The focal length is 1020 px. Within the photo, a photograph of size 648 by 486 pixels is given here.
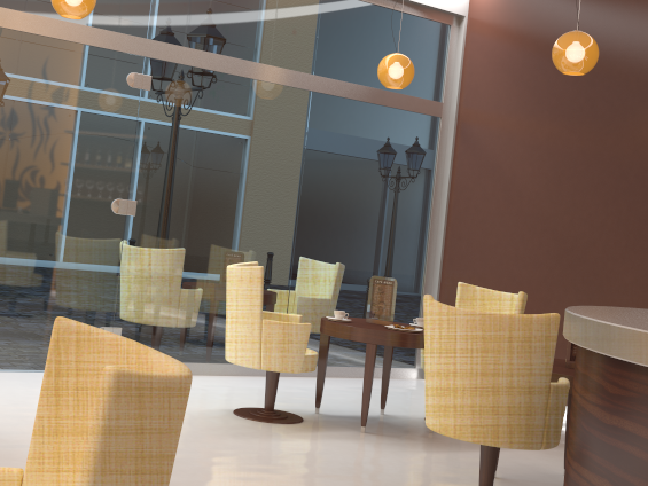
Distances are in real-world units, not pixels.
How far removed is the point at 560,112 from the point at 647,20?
108 cm

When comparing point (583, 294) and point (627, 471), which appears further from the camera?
point (583, 294)

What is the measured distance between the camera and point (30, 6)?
729 cm

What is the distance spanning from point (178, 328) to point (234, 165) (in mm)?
1420

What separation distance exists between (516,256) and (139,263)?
3.32 metres

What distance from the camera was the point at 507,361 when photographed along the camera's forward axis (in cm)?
497

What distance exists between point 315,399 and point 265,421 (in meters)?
0.66

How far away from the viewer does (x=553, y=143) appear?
8.83 metres

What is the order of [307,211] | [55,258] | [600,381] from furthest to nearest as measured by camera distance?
[307,211]
[55,258]
[600,381]

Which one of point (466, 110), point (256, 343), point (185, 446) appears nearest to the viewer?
point (185, 446)

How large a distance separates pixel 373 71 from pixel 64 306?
3552 millimetres

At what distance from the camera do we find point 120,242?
7.88m

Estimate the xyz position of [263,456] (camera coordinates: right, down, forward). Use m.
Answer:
(-0.34, 1.19, 5.75)

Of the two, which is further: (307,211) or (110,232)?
(307,211)

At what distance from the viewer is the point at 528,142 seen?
29.7 ft

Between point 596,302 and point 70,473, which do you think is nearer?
point 70,473

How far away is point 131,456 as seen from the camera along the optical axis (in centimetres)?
172

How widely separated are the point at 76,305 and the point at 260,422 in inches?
74.6

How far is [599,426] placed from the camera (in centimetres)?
331

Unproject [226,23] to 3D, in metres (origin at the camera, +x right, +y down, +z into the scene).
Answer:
(-0.81, -1.82, 8.30)

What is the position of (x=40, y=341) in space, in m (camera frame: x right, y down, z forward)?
(-2.12, 0.73, 7.56)

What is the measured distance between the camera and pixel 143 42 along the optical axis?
25.8 ft

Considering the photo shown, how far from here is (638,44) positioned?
817 centimetres
